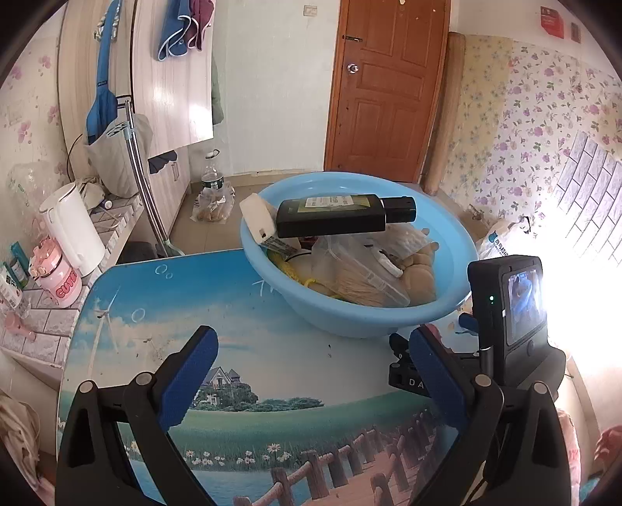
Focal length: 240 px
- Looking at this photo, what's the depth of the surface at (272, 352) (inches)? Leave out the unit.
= 8.9
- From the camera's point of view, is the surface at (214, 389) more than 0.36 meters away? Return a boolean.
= false
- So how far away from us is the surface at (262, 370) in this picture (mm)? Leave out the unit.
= 210
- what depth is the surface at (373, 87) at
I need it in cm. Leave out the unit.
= 131.5
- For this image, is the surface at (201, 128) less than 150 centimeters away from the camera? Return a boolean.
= true
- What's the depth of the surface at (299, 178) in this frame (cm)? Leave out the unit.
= 31.1
